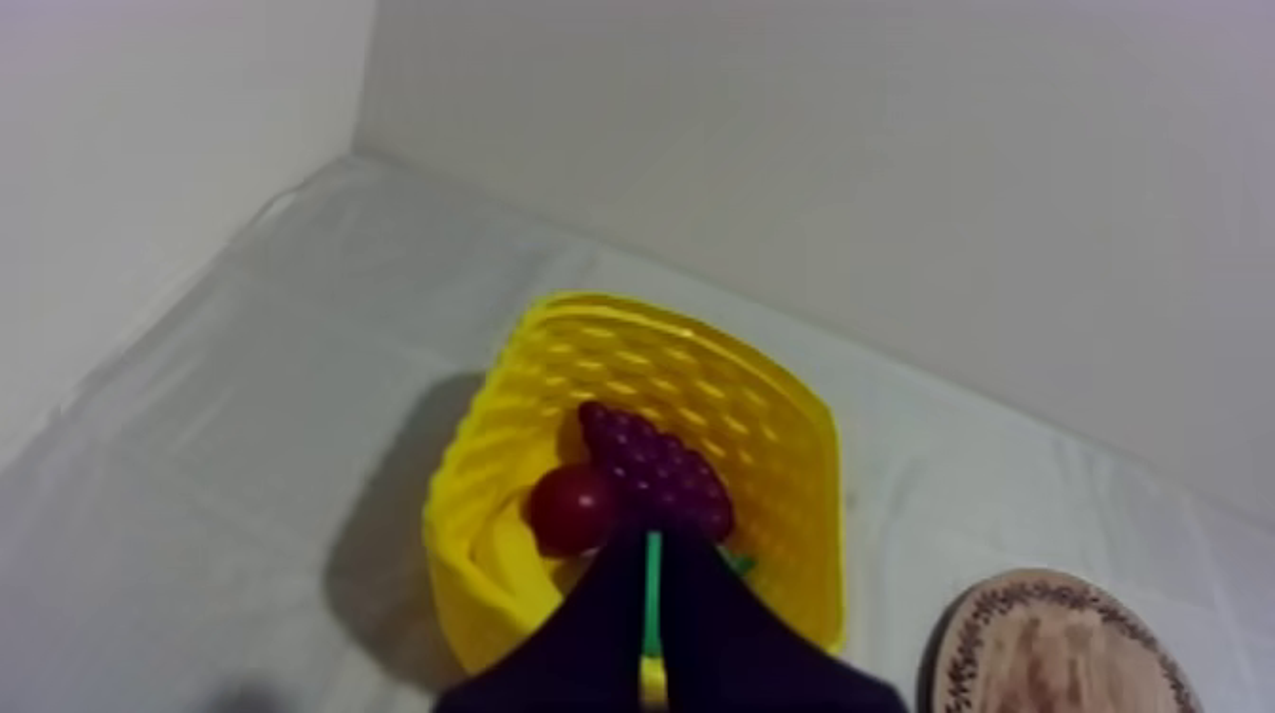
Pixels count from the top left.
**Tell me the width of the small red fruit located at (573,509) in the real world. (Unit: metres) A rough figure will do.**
About 0.05 m.

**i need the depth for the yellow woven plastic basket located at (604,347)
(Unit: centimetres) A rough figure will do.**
About 44 cm.

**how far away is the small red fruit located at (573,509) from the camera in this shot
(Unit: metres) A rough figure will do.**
About 0.38 m.

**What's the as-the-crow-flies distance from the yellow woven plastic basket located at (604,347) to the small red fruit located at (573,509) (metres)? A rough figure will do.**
About 0.10 m.

